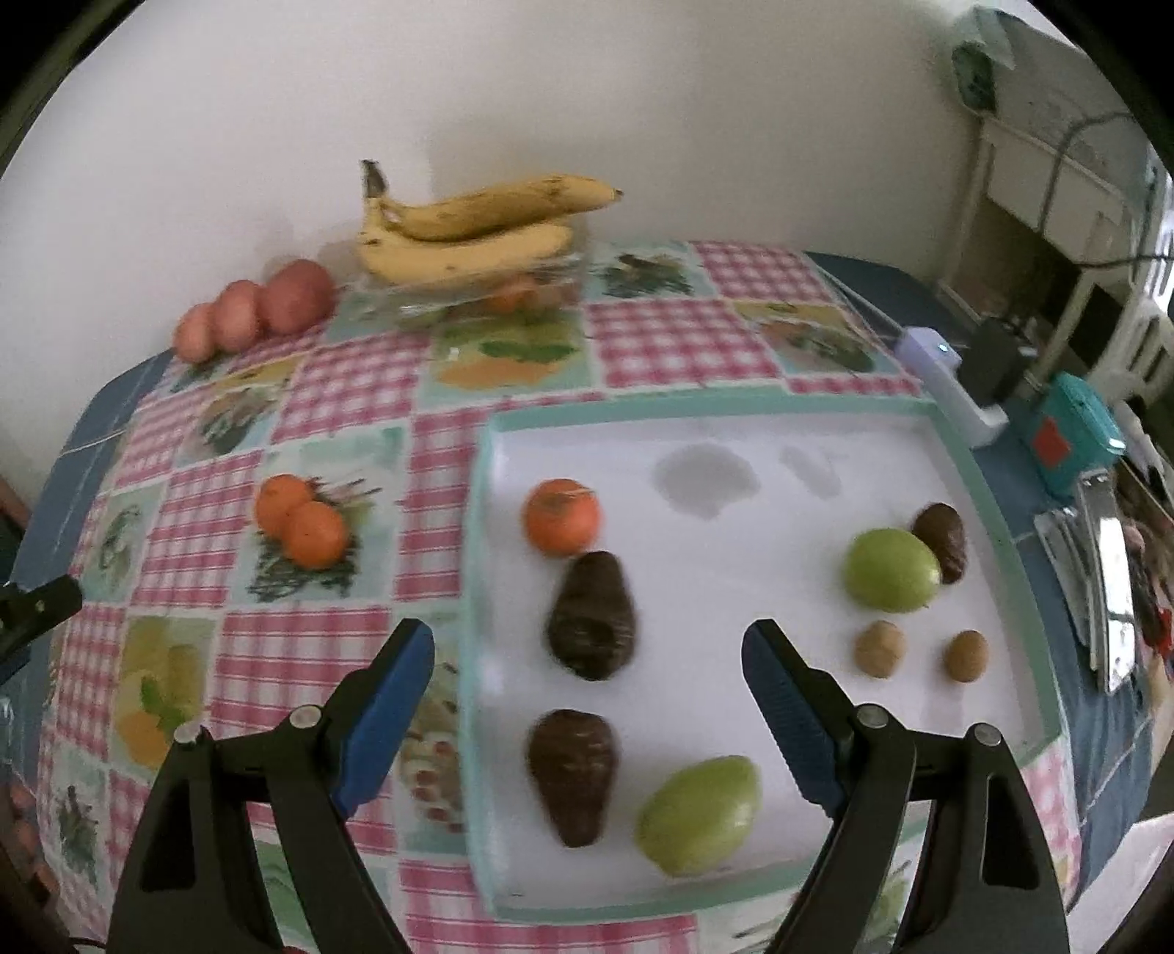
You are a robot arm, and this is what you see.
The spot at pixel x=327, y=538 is 2.0 centimetres above the tabletop.
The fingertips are 6.4 centimetres off the tabletop.
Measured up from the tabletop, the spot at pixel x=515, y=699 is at 0.0 centimetres.
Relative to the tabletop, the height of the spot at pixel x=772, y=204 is 3.8 centimetres.
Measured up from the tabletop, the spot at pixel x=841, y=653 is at 0.0 centimetres.
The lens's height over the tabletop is 19.2 centimetres.
